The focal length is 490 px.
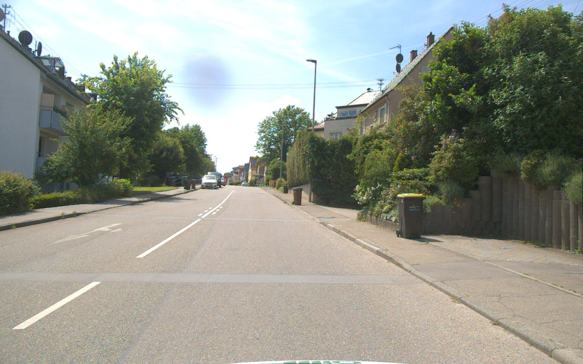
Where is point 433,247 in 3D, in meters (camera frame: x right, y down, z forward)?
(2.94, 1.40, 10.49)

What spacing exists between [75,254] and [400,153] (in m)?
10.5

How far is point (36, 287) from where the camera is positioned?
6.83 m

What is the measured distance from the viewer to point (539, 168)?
11719 millimetres

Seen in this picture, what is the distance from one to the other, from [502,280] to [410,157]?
9776 mm

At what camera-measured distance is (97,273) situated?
311 inches

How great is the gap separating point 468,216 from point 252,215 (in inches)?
372

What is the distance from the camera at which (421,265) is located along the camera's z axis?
338 inches

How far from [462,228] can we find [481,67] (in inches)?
180

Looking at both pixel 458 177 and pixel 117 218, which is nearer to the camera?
pixel 458 177

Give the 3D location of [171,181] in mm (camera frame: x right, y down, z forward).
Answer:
(-13719, 217, 54045)

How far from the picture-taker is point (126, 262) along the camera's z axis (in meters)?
8.92

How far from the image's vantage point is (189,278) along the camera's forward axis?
302 inches

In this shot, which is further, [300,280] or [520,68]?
[520,68]

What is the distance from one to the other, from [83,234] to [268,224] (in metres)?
5.95

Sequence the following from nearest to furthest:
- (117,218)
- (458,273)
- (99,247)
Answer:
(458,273) < (99,247) < (117,218)

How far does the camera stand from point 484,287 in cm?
680

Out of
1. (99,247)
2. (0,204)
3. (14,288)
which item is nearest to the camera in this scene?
(14,288)

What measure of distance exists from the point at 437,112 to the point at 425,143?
3.77 feet

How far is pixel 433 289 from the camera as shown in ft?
23.2

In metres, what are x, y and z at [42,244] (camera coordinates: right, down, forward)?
(-5.70, 1.39, 11.02)

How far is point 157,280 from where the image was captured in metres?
7.42

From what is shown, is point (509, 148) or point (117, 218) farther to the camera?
point (117, 218)
